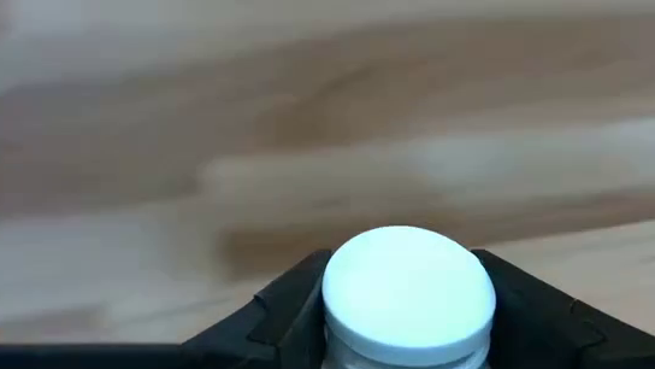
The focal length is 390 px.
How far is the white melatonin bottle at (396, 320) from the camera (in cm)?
8.0
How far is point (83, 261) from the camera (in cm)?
12.9
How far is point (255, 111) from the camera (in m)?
0.131
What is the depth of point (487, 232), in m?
0.153
